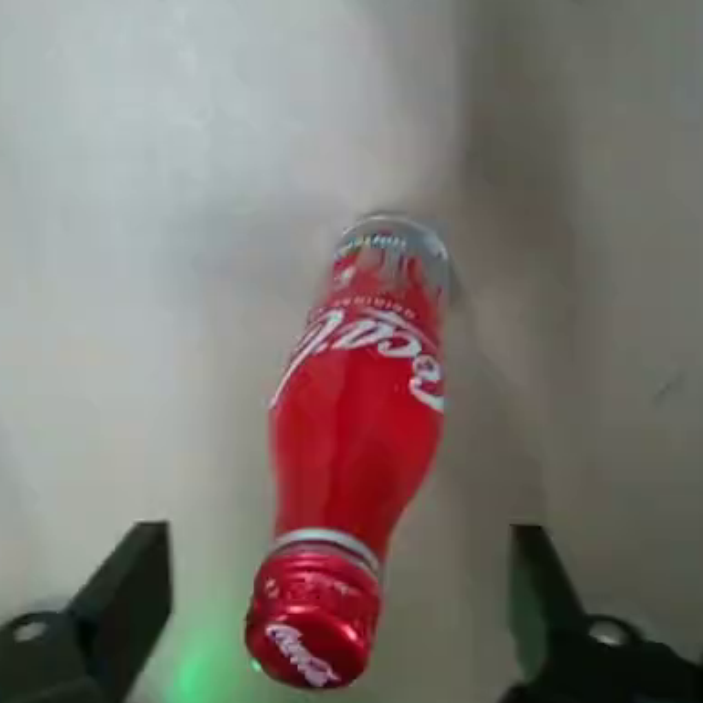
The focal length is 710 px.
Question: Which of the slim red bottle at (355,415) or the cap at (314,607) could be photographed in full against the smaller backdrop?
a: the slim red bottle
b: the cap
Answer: b

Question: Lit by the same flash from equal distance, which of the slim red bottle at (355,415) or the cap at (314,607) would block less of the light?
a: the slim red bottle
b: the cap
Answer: b

